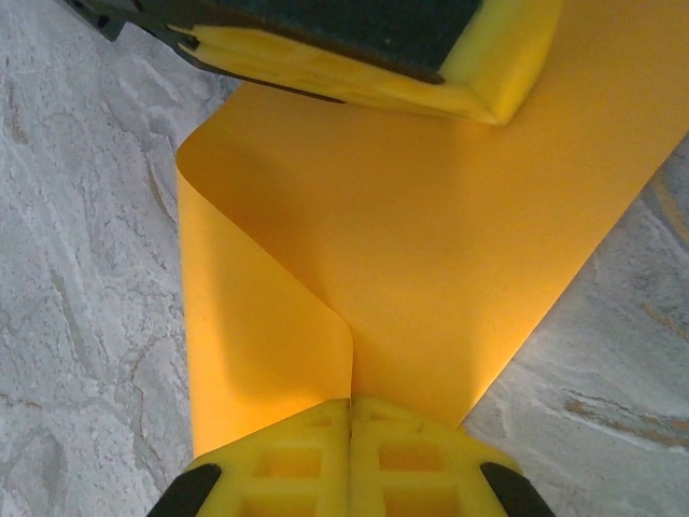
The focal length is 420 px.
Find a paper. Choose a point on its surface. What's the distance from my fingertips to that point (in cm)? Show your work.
Where the fingertips would meet: pixel (350, 418), depth ≈ 9.3 cm
Paper: pixel (434, 236), depth ≈ 9.0 cm
Ahead = object depth - fingertip depth = 9.0 - 9.3 = -0.3 cm
Right of the fingertips ≈ 1.8 cm
Down from the fingertips ≈ -4.0 cm
Total distance = sqrt(ahead^2 + right^2 + down^2) = sqrt((-0.3)^2 + 1.8^2 + (-4.0)^2) = 4.4 cm
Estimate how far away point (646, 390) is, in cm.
7.4
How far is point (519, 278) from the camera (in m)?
0.08
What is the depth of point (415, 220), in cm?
9.2
